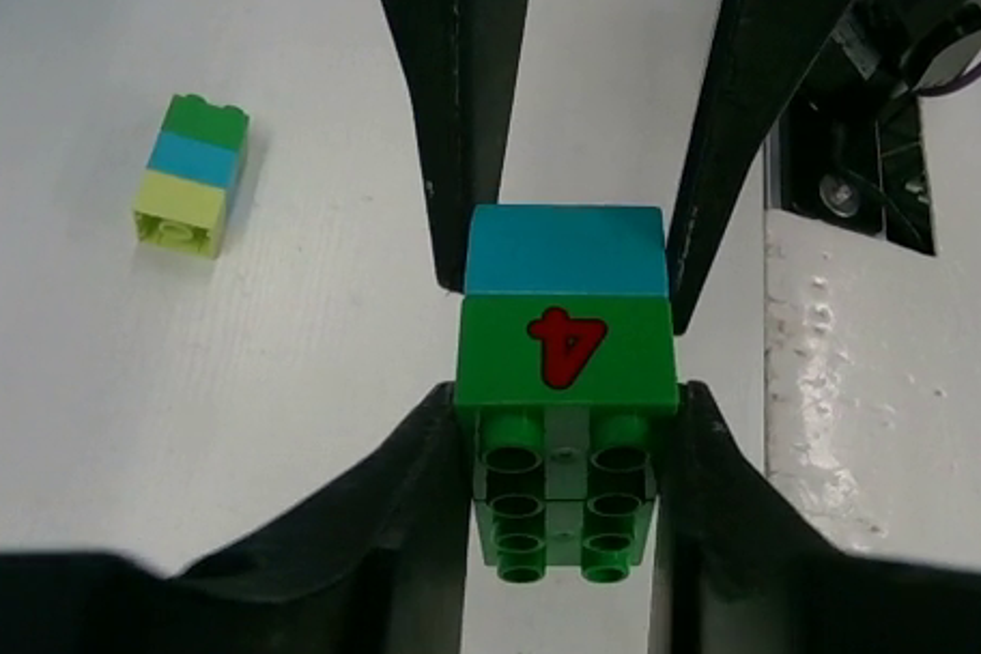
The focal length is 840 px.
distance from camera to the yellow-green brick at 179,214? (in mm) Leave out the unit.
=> 335
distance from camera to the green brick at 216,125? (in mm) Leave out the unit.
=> 354
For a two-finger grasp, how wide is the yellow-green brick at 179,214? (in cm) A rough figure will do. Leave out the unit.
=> 3
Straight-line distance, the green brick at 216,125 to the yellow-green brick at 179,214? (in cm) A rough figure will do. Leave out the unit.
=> 4
